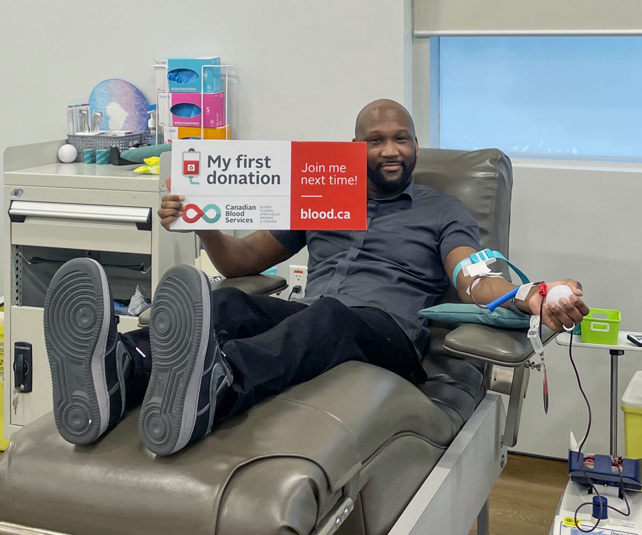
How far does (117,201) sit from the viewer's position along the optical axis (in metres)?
2.38

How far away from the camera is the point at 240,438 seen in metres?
1.25

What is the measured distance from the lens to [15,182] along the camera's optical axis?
2465mm

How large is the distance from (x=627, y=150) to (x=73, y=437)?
75.6 inches

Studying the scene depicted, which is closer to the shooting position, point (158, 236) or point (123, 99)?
point (158, 236)

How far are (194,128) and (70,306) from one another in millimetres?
1475

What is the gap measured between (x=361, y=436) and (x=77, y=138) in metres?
1.91

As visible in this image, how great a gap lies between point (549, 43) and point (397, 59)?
48 centimetres

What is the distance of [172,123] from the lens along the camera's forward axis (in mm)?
2680

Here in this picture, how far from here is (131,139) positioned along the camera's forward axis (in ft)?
8.89

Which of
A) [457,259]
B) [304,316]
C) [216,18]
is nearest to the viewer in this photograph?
[304,316]

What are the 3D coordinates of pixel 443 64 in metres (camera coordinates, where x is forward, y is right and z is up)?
(2.59, 0.41, 0.69)

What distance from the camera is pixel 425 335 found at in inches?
74.5

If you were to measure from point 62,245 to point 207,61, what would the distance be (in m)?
0.79

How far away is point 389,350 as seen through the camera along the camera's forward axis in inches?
66.3

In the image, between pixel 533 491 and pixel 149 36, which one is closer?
pixel 533 491

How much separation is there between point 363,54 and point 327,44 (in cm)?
13

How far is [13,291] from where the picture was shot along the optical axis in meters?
2.53

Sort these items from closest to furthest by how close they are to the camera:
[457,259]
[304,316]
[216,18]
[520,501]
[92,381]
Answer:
[92,381], [304,316], [457,259], [520,501], [216,18]

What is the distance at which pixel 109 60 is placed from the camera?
283 centimetres

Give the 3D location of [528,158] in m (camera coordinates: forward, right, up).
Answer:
(2.53, 0.69, 0.36)

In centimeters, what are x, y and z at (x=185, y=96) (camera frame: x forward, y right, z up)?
(263, -47, 59)

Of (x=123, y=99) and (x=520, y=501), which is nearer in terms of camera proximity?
(x=520, y=501)
